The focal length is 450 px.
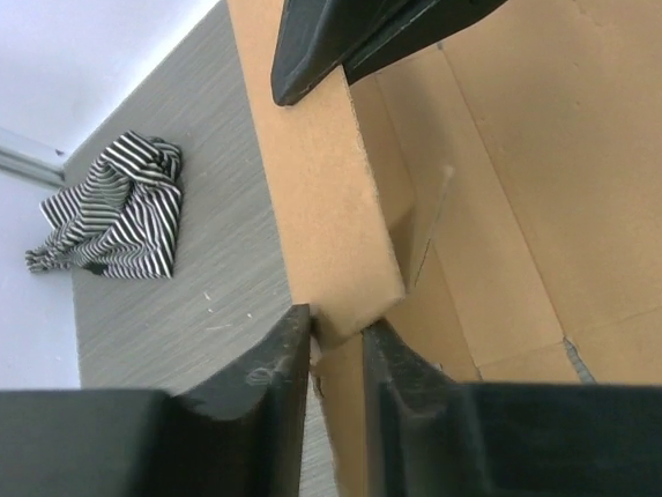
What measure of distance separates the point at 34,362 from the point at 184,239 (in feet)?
0.93

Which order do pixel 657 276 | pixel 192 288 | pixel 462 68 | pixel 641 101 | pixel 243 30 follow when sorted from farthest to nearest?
pixel 192 288 → pixel 462 68 → pixel 641 101 → pixel 657 276 → pixel 243 30

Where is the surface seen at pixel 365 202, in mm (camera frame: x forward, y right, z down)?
(129, 10, -13)

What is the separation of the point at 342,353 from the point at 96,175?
47.9cm

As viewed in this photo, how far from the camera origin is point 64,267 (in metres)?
0.64

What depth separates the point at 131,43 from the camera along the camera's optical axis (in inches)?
24.84

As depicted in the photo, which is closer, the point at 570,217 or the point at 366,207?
the point at 366,207

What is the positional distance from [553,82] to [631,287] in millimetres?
154

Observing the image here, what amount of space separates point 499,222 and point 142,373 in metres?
0.41

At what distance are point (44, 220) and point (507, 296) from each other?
70.8 cm

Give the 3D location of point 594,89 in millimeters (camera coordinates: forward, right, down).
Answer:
(306, 179, -108)

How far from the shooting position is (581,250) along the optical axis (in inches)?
11.14

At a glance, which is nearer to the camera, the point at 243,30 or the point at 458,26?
the point at 458,26

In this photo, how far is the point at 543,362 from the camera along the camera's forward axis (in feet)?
0.91

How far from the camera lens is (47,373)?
595 mm

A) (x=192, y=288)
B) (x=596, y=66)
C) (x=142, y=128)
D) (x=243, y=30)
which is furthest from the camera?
(x=142, y=128)

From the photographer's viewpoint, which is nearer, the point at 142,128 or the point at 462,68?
the point at 462,68

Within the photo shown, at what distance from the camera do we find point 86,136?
2.391 ft

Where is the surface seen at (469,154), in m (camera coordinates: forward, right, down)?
(0.344, 0.105, -0.071)

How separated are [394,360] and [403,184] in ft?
0.90

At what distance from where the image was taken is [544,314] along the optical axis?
0.933ft

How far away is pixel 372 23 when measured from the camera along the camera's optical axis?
0.12 m

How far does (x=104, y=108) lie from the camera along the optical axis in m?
0.70
